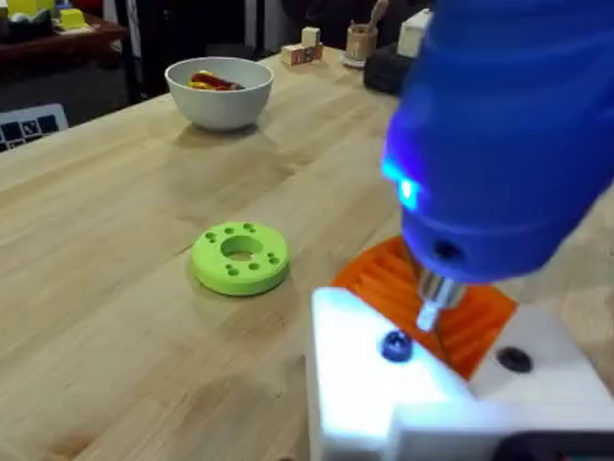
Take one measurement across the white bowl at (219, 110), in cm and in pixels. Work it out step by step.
Physical size ≈ 13.1 cm
Edge pixels: (170, 93), (269, 93)
Apparent size = 269 − 170 = 99 px
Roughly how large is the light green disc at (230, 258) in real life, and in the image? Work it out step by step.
Physical size ≈ 8.5 cm
Edge pixels: (192, 258), (288, 258)
Apparent size = 288 − 192 = 96 px
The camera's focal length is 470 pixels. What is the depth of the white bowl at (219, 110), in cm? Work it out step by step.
Distance from the camera = focal length × physical size / apparent size = 470 × 13.1 / 99 = 62.2 cm
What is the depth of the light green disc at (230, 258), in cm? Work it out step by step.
Distance from the camera = focal length × physical size / apparent size = 470 × 8.5 / 96 = 41.6 cm
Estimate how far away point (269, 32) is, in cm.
259.5
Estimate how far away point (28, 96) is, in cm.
310.7
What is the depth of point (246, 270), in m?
0.40
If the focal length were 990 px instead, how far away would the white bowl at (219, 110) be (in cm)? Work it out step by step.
Distance from the camera = focal length × physical size / apparent size = 990 × 13.1 / 99 = 131.0 cm
